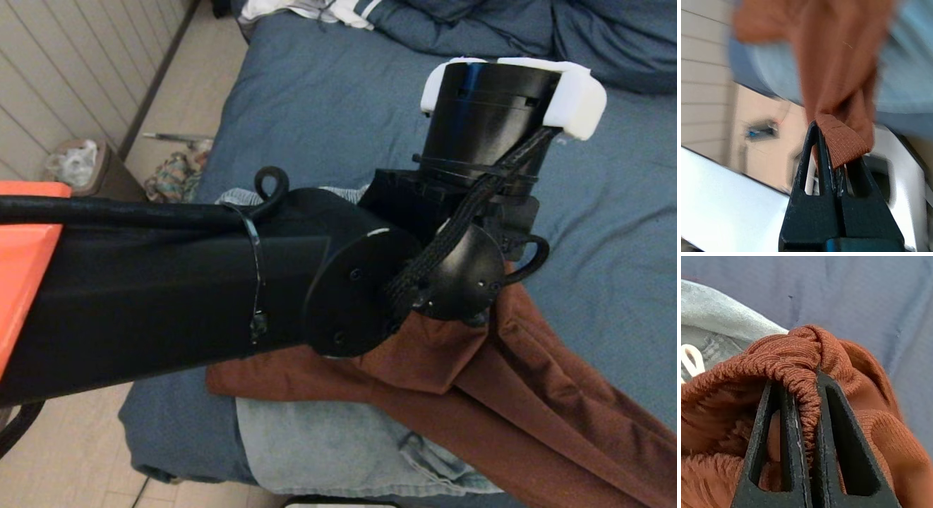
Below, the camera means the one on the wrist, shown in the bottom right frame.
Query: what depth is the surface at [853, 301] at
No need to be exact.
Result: 16 inches.
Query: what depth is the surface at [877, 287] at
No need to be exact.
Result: 16 inches.
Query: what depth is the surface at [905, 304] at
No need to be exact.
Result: 16 inches.
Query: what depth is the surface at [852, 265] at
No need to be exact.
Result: 16 inches.
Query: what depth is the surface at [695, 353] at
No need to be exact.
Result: 12 inches.
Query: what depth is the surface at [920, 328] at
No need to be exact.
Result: 16 inches.
